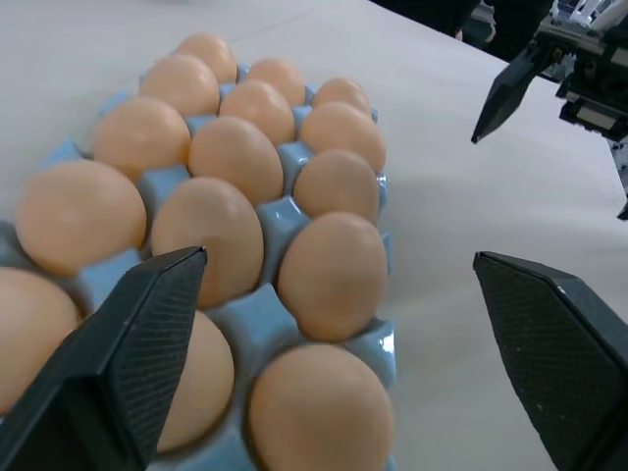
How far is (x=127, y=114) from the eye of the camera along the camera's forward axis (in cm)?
16.6

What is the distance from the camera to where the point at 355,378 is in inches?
4.36

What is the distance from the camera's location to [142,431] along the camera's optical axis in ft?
0.210

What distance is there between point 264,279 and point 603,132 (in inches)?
7.85

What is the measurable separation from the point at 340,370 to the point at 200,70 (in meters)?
0.183

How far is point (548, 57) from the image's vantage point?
0.211 m

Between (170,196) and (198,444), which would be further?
(170,196)

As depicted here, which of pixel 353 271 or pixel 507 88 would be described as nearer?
pixel 353 271

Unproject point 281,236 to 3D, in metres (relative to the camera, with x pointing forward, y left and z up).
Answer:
(0.151, 0.013, 0.000)

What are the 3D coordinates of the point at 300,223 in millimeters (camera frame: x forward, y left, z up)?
(158, 6, 6)

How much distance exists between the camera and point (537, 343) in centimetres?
7.4

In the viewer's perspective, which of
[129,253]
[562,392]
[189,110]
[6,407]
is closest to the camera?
[562,392]

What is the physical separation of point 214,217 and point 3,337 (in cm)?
6.8

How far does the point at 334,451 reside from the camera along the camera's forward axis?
99 millimetres

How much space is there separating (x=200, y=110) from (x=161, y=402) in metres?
0.173

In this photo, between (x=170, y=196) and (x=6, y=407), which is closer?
(x=6, y=407)

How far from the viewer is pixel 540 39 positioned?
8.23 inches

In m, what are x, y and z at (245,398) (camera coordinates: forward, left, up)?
(0.116, 0.021, -0.049)

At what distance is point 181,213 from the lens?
0.134 meters

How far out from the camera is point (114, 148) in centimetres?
16.0

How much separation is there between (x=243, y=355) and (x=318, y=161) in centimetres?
9.7

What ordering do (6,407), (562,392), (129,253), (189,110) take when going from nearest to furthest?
(562,392) < (6,407) < (129,253) < (189,110)

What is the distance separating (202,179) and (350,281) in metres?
0.067
